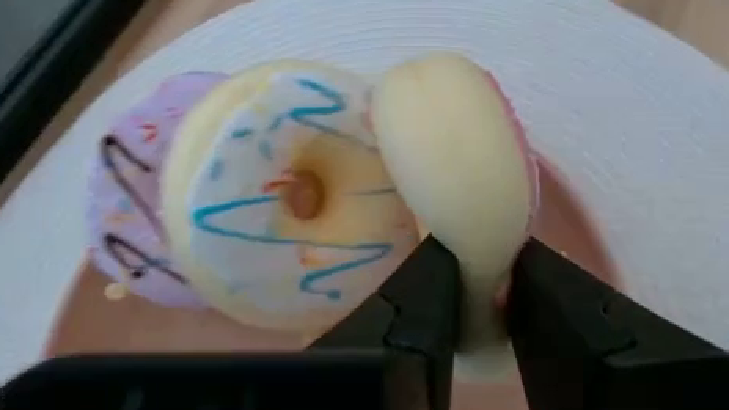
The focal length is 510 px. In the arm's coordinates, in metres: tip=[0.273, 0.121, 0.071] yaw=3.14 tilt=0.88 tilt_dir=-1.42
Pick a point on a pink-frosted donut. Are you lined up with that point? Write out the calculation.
Pink-frosted donut: pixel (457, 179)
Where the gripper would land if it went straight down: (483, 257)
Gap right in the image: about -0.002 m
Gap up in the image: about 0.005 m
Image right, in the arm's axes = (cos(yaw), sin(yaw)) = (cos(3.14), sin(3.14)) = (-1.000, 0.002)
Image up, in the arm's axes = (-sin(yaw), cos(yaw)) = (-0.002, -1.000)
Move = gap right * image right + gap up * image up = -0.002 * (-1.000, 0.002) + 0.005 * (-0.002, -1.000) = (0.002, -0.005) m
Target = tip + move = (0.273, 0.121) + (0.002, -0.005) = (0.275, 0.116) m
Length of the move = sqrt(0.002^2 + (-0.005)^2) = 0.005 m
Lined up (within 0.02 m)? 0.005 < 0.02, so yes
